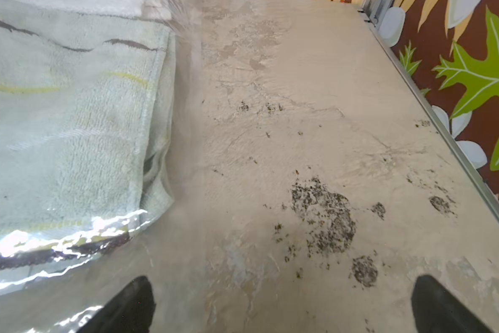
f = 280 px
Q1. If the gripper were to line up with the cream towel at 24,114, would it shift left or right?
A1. left

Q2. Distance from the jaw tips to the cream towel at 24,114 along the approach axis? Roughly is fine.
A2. 10 centimeters

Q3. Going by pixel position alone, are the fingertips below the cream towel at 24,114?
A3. yes

